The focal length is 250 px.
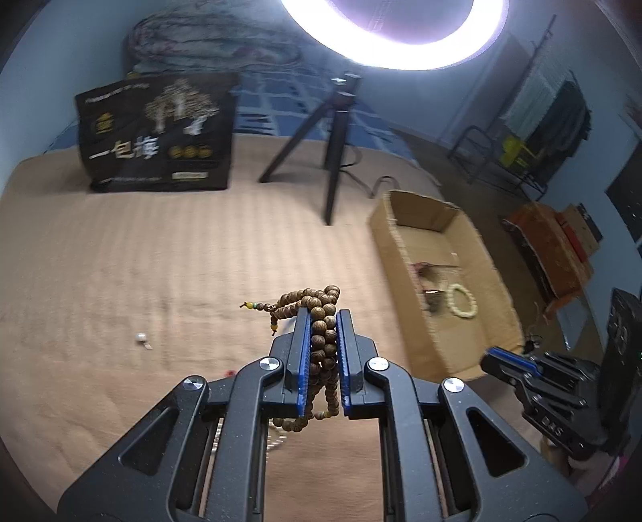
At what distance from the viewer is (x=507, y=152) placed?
150.4cm

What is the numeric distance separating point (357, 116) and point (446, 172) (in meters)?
1.122

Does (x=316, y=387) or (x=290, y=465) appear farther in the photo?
(x=290, y=465)

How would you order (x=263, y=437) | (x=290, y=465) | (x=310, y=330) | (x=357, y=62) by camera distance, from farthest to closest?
(x=357, y=62)
(x=290, y=465)
(x=310, y=330)
(x=263, y=437)

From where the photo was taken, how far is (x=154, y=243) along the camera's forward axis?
0.791 ft

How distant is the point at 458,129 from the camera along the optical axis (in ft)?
5.721

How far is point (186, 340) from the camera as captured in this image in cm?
19.7

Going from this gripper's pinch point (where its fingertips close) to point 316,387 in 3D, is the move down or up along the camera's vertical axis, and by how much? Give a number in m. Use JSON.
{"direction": "down", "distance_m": 0.028}

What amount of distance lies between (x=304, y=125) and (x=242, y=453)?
1.102ft

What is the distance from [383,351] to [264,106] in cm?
62.4

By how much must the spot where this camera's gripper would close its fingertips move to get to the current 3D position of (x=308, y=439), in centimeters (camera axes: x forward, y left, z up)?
(4.6, 1.1, -13.2)

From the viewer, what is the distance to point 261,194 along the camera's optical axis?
0.341 m

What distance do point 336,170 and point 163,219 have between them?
9.14 inches

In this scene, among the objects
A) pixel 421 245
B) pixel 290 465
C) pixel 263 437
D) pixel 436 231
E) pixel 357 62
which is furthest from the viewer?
pixel 436 231

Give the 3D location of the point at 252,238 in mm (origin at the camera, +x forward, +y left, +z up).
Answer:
(290, 84, 18)

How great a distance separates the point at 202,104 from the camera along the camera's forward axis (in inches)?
9.22

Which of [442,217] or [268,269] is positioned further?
[442,217]

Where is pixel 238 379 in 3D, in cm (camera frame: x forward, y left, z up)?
(6.6, 2.5, -3.9)

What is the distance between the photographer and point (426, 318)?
0.217m

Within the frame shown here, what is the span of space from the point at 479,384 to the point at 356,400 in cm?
31.4

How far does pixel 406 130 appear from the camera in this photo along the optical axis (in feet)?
5.701

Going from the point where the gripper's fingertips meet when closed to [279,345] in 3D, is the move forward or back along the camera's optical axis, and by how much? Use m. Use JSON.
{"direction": "back", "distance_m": 0.039}

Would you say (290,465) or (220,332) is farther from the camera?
(220,332)

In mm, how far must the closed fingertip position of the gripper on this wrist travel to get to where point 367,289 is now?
176

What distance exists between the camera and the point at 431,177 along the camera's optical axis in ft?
1.893

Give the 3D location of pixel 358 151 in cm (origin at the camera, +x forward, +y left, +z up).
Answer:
(50.1, -7.9, 21.9)

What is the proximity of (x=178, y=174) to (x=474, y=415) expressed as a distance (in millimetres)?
366
